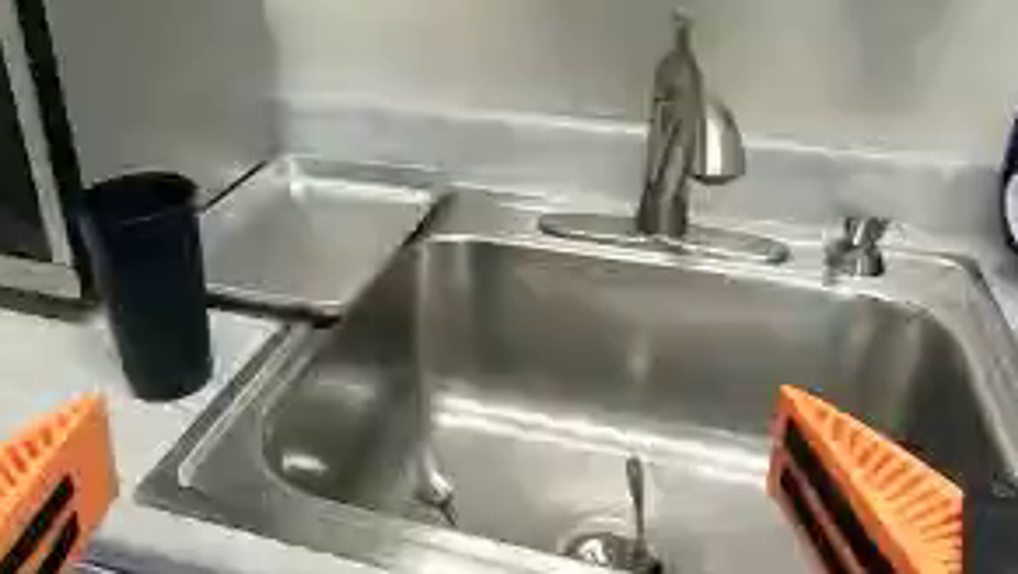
Operator: Roughly where is the faucet relative to the camera, in metres? Use x right, y down, z forward for the axes and give x, y, z.
Robot: (0.211, -0.062, 0.664)
Operator: Report the vector from the camera to the cup as three numbers in metres, with axes x right, y down, z forward.
Robot: (-0.211, -0.001, 0.601)
